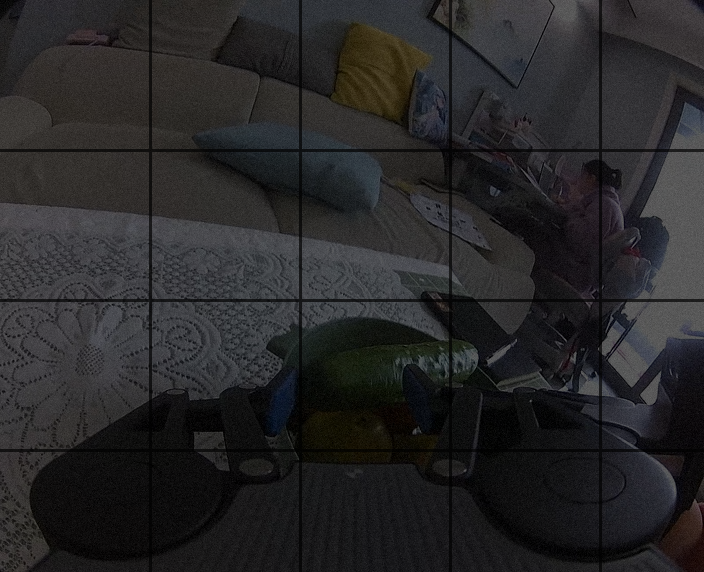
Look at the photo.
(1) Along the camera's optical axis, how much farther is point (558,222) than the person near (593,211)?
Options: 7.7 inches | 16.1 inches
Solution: 7.7 inches
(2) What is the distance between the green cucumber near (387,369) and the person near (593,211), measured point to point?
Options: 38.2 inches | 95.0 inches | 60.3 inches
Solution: 60.3 inches
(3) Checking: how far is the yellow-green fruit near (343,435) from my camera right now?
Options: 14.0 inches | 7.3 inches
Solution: 7.3 inches
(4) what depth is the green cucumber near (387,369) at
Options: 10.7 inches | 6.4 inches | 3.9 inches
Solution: 6.4 inches
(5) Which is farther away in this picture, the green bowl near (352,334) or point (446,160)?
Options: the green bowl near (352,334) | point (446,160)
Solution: point (446,160)
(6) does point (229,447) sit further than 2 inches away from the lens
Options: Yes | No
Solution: Yes
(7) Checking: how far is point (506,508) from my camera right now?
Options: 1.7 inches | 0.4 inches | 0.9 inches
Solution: 1.7 inches
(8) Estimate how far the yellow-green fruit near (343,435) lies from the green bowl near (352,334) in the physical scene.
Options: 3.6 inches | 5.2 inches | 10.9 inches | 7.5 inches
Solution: 3.6 inches
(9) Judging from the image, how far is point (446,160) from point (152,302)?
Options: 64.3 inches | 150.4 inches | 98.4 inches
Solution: 64.3 inches
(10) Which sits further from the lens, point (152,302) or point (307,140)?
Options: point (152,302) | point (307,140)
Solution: point (307,140)
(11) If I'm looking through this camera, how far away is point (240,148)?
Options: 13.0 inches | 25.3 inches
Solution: 25.3 inches
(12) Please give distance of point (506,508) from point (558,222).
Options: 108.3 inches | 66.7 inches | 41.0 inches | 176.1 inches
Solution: 66.7 inches
